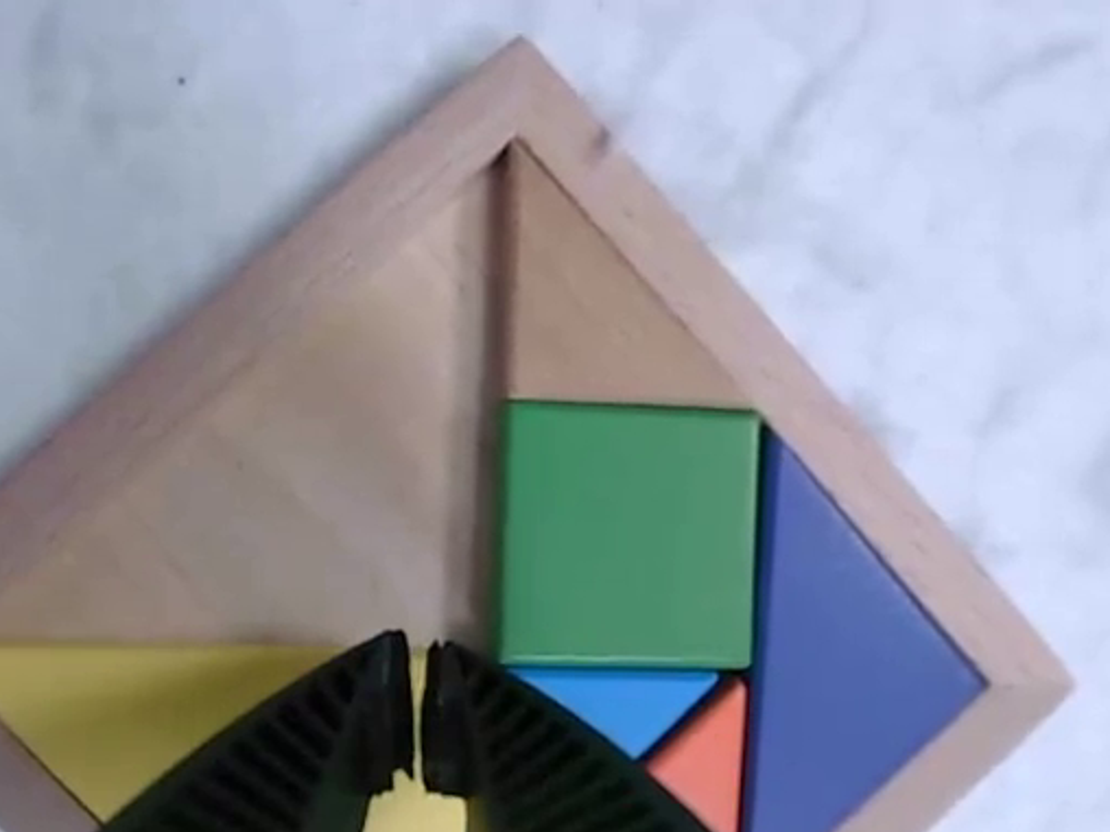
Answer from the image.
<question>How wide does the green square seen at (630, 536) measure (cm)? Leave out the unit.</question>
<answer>3.5</answer>
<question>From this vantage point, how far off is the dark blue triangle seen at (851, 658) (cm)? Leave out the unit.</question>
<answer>13.6</answer>
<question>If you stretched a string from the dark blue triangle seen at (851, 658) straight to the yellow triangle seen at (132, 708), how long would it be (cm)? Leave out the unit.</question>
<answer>9.8</answer>
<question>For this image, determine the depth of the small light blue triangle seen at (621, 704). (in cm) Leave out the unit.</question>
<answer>13.3</answer>
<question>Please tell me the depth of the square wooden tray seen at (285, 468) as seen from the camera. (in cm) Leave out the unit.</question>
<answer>13.4</answer>
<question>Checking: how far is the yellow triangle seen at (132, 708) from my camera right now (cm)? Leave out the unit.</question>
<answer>13.2</answer>
